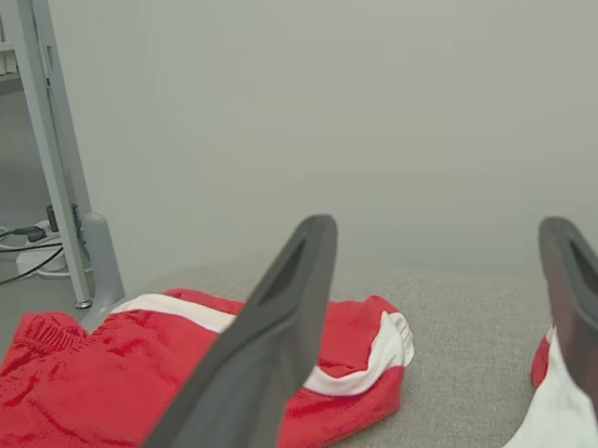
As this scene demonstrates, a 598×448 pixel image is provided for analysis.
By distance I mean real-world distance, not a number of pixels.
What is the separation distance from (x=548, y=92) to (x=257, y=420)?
647mm

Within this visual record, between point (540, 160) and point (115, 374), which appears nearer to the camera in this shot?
point (115, 374)

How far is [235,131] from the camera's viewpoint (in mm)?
819

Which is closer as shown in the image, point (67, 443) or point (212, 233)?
point (67, 443)

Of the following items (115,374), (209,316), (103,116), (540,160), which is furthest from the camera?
(103,116)

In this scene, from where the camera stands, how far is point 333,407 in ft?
0.981

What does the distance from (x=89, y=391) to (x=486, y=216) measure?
54.0 centimetres

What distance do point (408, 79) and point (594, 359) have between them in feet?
2.139

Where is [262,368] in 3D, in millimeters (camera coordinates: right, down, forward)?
(-4, 20, 77)

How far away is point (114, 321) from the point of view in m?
0.385

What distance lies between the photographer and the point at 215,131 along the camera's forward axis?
83.4 centimetres

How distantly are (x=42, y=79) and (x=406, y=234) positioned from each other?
0.685 metres

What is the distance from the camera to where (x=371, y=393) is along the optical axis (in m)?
0.298

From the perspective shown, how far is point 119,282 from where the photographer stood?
1040 millimetres

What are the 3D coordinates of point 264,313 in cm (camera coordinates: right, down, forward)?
(-0.5, 1.3, 8.4)

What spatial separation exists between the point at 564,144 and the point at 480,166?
0.116m

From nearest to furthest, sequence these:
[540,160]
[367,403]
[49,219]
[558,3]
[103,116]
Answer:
[367,403]
[558,3]
[540,160]
[103,116]
[49,219]

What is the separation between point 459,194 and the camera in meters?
0.712

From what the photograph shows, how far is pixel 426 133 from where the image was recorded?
0.698 metres

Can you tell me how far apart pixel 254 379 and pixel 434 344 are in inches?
11.99

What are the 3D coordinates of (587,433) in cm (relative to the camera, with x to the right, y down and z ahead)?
(13.5, 10.2, 23.3)

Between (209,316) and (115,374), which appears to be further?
(209,316)

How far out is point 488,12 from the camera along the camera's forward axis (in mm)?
604
